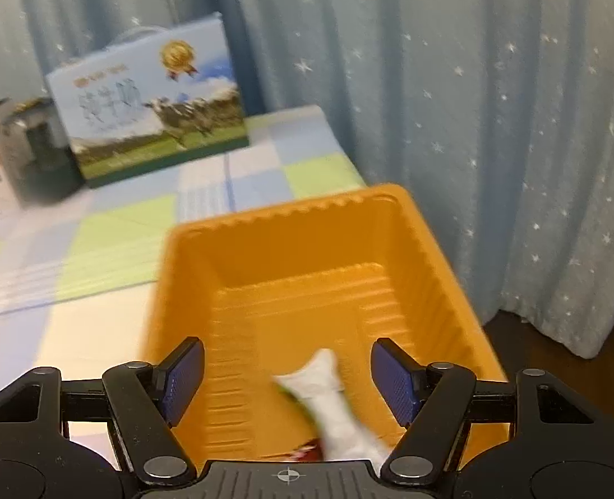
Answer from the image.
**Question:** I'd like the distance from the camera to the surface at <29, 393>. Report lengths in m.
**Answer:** 0.071 m

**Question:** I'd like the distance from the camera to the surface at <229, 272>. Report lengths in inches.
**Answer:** 15.0 in

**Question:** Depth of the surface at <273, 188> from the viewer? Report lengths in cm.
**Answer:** 52.2 cm

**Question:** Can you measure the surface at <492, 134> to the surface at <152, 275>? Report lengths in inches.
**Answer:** 27.7 in

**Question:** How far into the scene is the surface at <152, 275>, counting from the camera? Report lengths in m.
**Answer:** 0.421 m

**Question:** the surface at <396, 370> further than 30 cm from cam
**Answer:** nope

